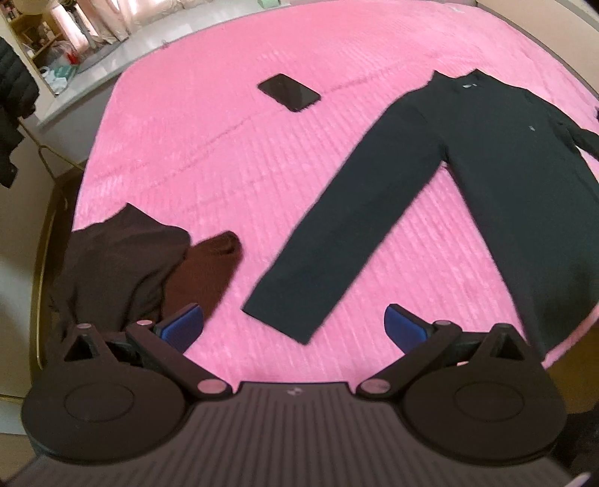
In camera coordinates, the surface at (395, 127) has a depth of 0.48 meters.
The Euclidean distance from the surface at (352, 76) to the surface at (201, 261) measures 0.55 meters.
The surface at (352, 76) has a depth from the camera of 0.58 meters.
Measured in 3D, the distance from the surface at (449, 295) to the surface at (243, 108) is 0.55 meters.
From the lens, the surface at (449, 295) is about 0.34 meters away.
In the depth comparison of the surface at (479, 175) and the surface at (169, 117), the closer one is the surface at (479, 175).
